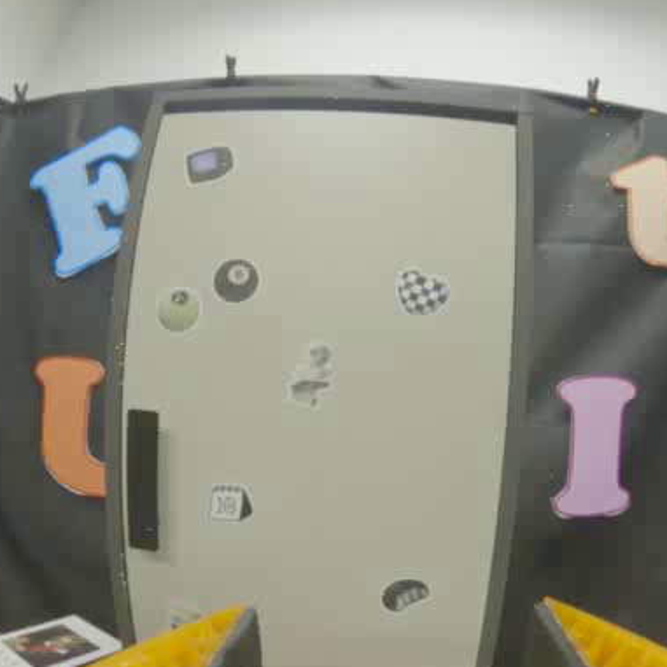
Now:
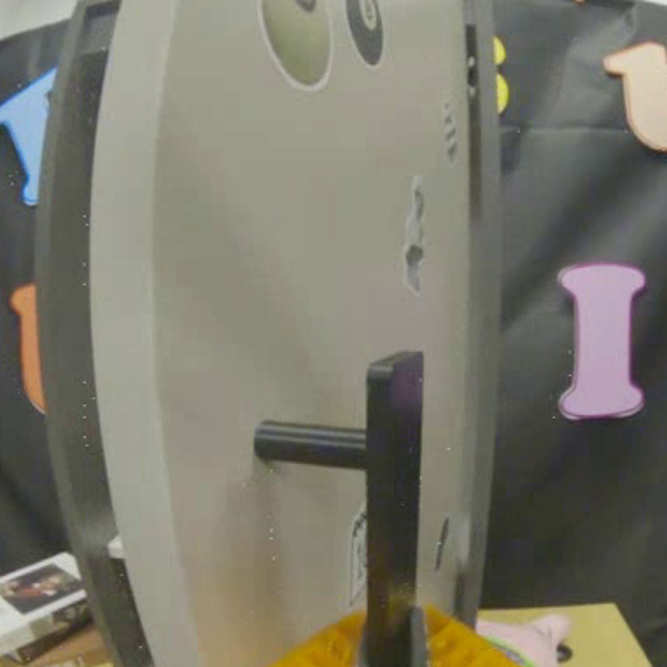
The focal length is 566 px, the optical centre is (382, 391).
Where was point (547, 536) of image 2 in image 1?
hidden
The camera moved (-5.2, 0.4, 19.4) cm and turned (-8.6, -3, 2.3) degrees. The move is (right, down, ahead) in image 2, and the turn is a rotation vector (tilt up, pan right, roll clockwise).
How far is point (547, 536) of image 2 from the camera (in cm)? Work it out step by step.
In image 1: hidden, so can't triangulate
Depth: about 93.8 cm
